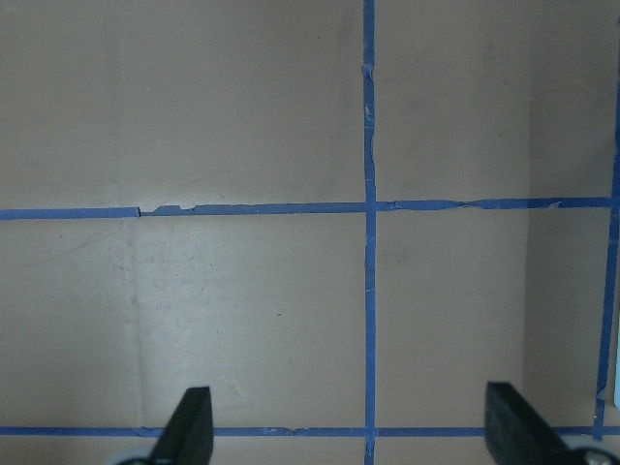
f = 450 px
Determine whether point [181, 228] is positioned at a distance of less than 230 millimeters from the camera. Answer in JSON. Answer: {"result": false}
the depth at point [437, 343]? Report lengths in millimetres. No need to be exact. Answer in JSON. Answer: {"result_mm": 463}
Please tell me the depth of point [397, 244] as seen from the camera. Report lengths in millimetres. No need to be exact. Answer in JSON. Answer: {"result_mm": 450}
